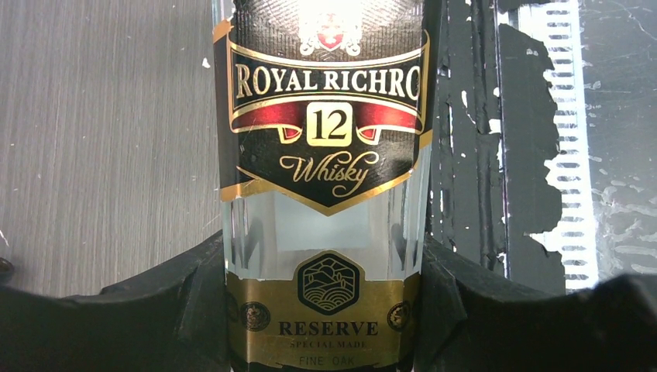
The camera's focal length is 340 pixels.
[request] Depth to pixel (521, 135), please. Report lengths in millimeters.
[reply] 272
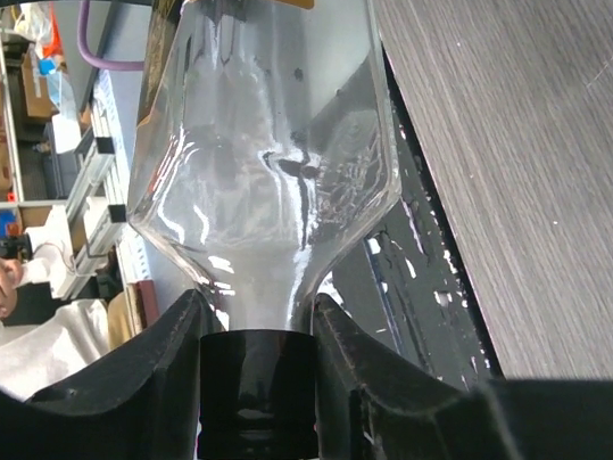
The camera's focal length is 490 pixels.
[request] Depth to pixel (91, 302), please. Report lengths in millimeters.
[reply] 1006
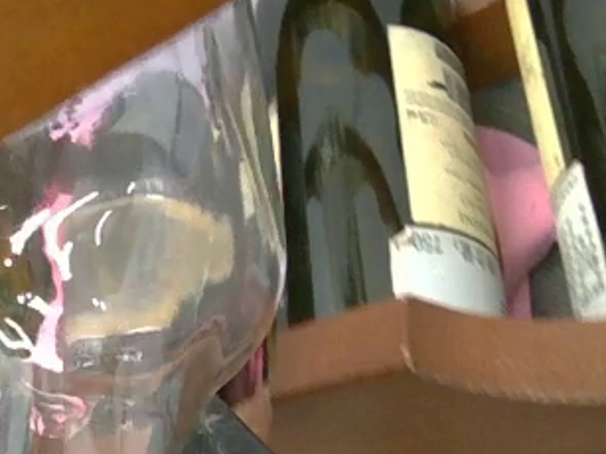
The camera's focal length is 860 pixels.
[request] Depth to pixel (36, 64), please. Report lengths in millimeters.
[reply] 83
